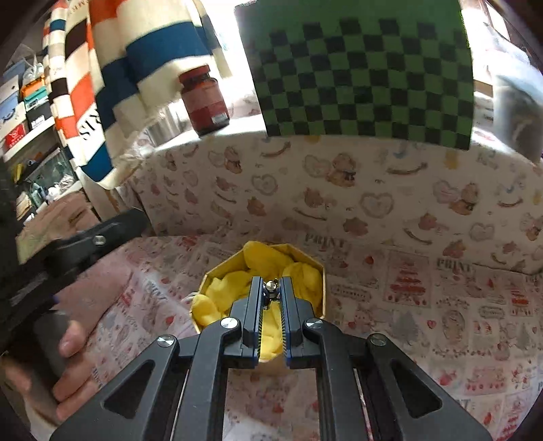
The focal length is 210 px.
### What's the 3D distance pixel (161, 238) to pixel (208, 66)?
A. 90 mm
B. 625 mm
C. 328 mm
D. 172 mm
C

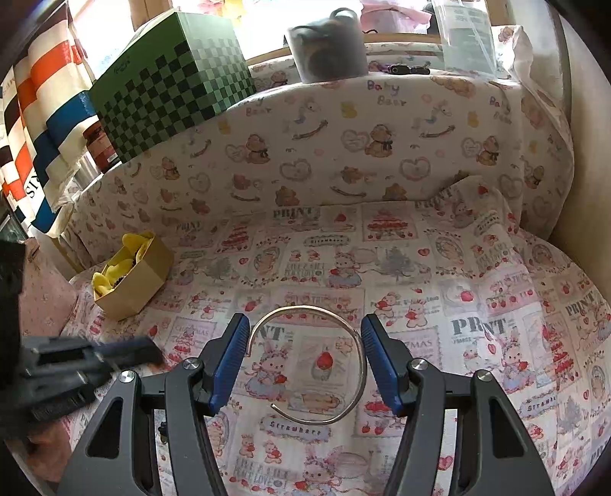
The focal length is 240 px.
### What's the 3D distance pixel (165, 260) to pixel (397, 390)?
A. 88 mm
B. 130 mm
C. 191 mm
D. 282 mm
D

